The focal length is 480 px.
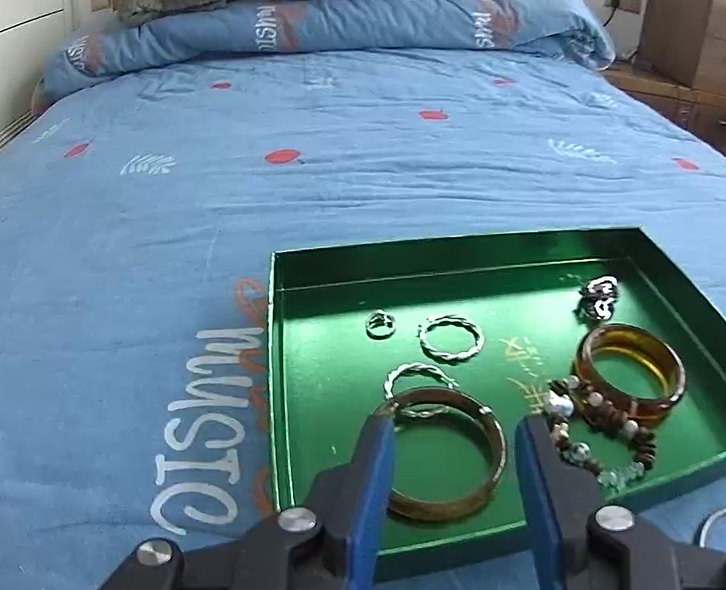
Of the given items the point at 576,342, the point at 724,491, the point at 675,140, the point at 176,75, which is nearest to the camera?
the point at 724,491

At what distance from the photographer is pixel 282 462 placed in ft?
0.738

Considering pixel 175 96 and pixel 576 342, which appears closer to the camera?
pixel 576 342

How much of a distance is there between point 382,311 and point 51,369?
249mm

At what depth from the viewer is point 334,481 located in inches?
3.69

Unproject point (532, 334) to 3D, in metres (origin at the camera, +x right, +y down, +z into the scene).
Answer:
(0.112, 0.026, 0.307)

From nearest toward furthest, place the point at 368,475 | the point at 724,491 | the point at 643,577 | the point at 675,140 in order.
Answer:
the point at 643,577 → the point at 368,475 → the point at 724,491 → the point at 675,140

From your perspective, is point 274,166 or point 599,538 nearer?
point 599,538

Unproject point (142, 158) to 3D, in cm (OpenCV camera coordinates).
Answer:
(-29.9, -17.7, 57.8)

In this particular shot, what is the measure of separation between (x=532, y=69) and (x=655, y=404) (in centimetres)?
99.1

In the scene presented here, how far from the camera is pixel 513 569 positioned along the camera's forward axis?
18.9 centimetres

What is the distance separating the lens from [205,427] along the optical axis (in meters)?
0.259

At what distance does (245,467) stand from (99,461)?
3.68 inches

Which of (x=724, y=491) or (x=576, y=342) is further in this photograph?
(x=576, y=342)

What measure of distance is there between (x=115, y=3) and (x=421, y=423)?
1.792m

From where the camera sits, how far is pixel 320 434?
255 mm

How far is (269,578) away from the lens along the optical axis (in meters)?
0.066

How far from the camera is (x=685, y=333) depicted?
0.976ft

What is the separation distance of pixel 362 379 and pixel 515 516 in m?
0.120

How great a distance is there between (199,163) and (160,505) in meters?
0.428

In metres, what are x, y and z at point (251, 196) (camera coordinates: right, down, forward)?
(-0.114, -0.097, 0.469)

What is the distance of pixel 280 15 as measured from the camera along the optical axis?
101.8 centimetres

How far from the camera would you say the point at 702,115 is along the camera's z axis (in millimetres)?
1327
